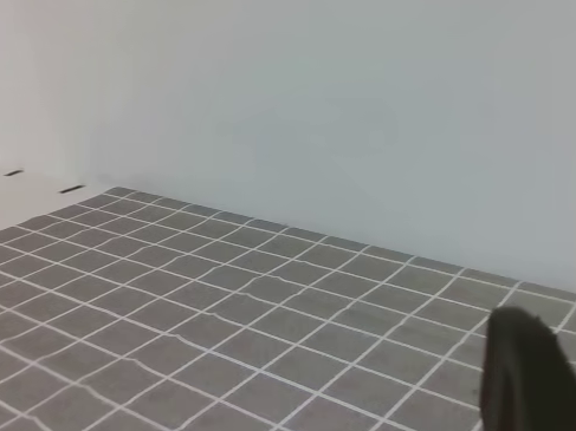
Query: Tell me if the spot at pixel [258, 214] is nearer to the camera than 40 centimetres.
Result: No
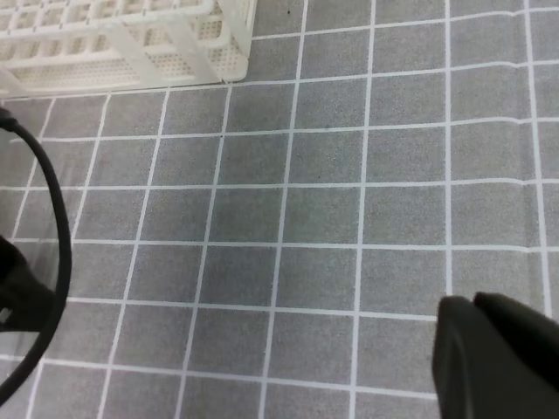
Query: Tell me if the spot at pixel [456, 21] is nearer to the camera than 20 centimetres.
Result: No
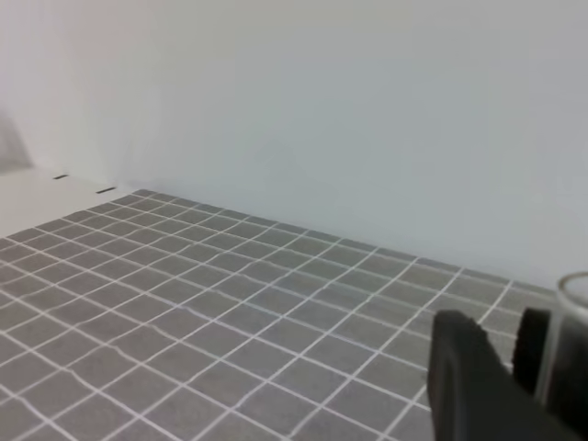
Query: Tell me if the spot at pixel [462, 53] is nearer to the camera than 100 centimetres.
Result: Yes
